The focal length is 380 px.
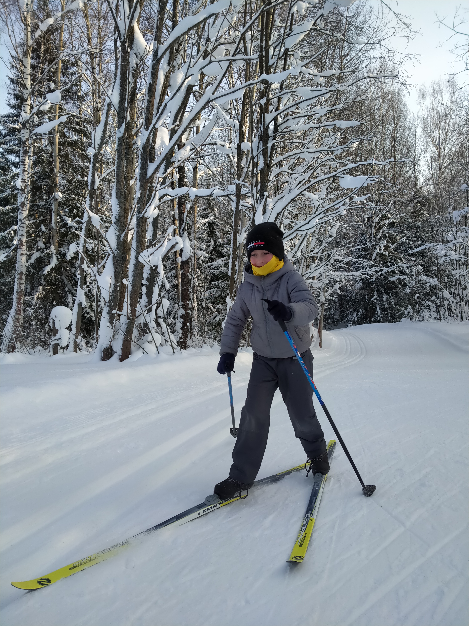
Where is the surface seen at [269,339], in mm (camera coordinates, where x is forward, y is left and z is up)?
(2602, -244, -182)

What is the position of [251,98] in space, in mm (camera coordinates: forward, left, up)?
(8117, -369, 4621)

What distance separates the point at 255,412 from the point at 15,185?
12.4 metres

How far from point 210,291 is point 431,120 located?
755 inches

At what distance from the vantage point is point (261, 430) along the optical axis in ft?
8.32

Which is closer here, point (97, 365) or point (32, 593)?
point (32, 593)

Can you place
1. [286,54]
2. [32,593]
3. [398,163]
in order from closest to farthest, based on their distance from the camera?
1. [32,593]
2. [286,54]
3. [398,163]

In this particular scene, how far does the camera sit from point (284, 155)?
8.18 metres

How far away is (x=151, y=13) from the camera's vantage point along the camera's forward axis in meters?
7.86

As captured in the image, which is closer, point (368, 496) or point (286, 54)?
point (368, 496)

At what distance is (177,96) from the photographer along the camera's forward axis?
534 cm

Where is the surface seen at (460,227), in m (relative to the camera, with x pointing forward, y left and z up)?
(15.80, -9.46, 3.59)

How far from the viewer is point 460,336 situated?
1572 centimetres

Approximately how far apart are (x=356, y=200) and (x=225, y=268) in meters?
12.2

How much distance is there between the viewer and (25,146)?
1113 centimetres

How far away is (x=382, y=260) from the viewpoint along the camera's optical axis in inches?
1035

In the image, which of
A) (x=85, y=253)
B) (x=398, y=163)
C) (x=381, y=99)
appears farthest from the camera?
(x=398, y=163)

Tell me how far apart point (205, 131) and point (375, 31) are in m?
3.70

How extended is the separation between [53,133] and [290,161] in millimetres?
8928

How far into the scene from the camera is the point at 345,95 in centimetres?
1147

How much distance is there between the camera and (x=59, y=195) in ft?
45.3

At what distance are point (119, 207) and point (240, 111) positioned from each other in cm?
546

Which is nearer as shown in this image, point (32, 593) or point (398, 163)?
point (32, 593)
